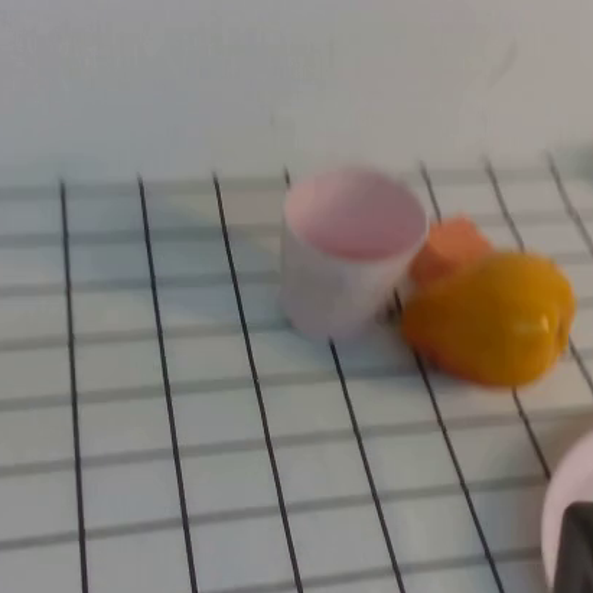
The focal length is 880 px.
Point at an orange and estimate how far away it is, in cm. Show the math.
Pixel: (491, 325)
Edges: (429, 357), (570, 288)
Size in pixels = sqrt((570 - 429)**2 + (357 - 288)**2) = 157 px
Real size ~ 8.4 cm
Distance from the camera = focal length * real size / size in pixels = 880 * 8.4 / 157 = 47.1 cm
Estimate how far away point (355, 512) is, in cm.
44.7
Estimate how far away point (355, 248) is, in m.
0.53
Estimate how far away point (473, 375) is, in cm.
47.1
